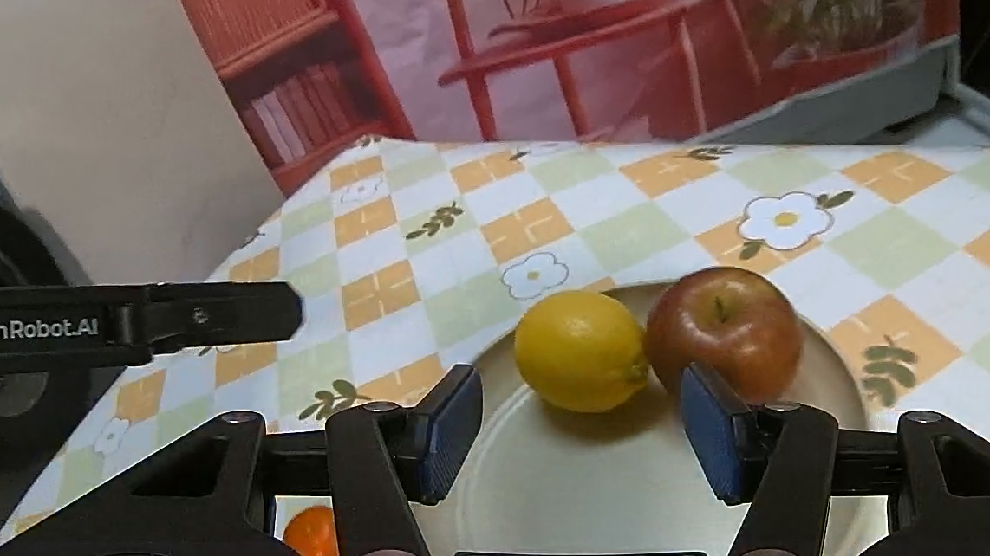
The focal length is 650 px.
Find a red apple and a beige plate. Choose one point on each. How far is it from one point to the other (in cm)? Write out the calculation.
Red apple: pixel (728, 321), depth ≈ 24.6 cm
Beige plate: pixel (550, 481), depth ≈ 26.9 cm
Difference in the image plane ≈ 10.3 cm
Depth difference = 26.9 - 24.6 = 2.3 cm
Total distance = sqrt(difference in the image plane^2 + depth difference^2) = sqrt(10.3^2 + 2.3^2) = 10.6 cm
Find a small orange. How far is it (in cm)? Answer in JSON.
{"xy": [309, 532], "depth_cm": 24.7}
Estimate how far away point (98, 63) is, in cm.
92.0
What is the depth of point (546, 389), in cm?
27.9
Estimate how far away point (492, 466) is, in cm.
28.3
